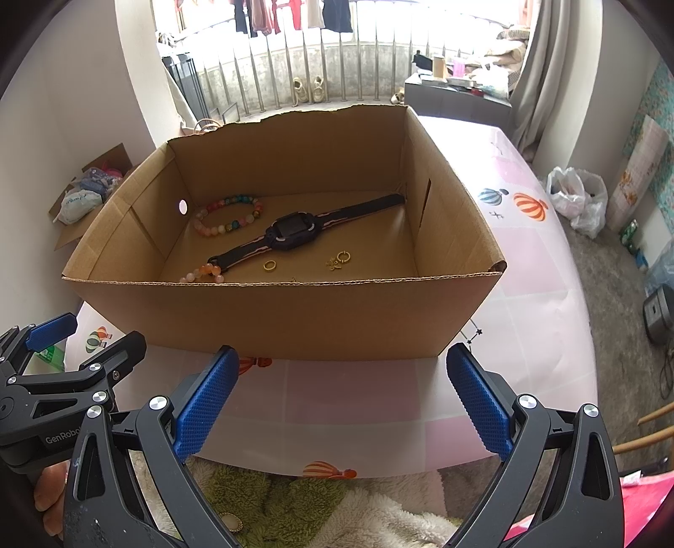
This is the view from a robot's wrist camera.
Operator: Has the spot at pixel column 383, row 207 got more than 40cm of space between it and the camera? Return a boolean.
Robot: False
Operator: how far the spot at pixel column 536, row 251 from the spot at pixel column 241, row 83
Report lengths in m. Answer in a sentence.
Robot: The Euclidean distance from the spot at pixel column 536, row 251 to the spot at pixel column 241, row 83 measures 2.385m.
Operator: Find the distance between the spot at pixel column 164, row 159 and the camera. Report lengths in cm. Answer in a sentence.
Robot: The z-distance from the camera to the spot at pixel column 164, row 159 is 24.2cm.
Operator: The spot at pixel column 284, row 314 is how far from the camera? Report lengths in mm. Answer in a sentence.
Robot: Seen from the camera, the spot at pixel column 284, row 314 lies at a depth of 119mm.
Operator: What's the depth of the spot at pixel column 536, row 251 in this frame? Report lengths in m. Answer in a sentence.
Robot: The camera sees the spot at pixel column 536, row 251 at a depth of 0.234m.
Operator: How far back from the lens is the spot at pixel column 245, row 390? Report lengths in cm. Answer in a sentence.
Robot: Seen from the camera, the spot at pixel column 245, row 390 lies at a depth of 17.4cm.
